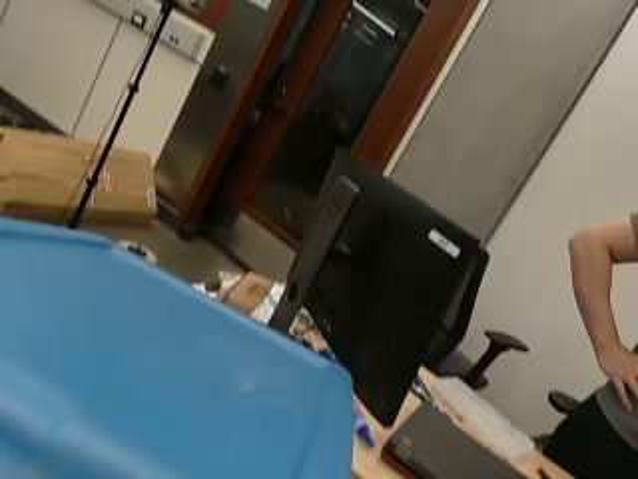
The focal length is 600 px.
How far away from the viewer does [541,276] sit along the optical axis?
9.941 feet

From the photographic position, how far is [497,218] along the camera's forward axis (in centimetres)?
315.7

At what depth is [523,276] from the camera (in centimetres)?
307.4

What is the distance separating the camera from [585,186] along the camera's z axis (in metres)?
2.948

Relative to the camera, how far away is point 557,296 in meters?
2.993

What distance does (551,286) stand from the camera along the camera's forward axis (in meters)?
3.007

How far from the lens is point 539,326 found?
9.935ft

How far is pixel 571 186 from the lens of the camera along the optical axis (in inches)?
117.25
